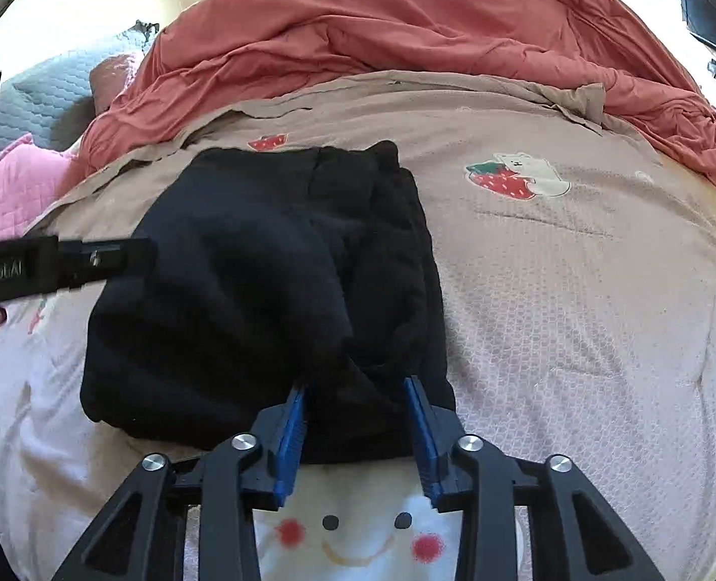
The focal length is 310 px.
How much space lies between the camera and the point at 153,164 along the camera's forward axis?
0.446m

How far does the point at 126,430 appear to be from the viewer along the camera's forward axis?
123mm

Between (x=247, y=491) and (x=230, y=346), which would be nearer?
(x=247, y=491)

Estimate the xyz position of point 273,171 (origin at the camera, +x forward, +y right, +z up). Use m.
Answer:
(0.207, -0.061, 0.088)

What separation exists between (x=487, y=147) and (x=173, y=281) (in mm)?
319

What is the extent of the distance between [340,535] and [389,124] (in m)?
0.405

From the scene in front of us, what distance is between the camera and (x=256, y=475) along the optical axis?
64mm

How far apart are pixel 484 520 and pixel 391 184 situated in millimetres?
197

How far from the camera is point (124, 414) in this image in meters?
0.108

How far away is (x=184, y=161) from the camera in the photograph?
1.315 ft

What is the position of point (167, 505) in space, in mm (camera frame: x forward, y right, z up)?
(50, -47, -52)

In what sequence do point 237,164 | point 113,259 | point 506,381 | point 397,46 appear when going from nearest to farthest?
point 113,259
point 506,381
point 237,164
point 397,46

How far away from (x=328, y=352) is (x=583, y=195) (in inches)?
10.42

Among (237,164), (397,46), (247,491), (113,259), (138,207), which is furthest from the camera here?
(397,46)

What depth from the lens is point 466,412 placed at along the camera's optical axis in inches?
4.92

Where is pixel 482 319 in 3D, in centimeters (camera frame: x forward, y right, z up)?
(15.8, 6.8, -1.5)

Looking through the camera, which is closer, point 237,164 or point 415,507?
point 415,507

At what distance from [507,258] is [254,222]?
0.507 ft

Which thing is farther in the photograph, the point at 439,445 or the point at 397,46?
the point at 397,46

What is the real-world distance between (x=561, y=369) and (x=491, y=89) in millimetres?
458

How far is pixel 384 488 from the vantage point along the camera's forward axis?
110mm

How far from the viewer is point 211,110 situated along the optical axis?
0.463 meters

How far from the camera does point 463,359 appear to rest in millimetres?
144
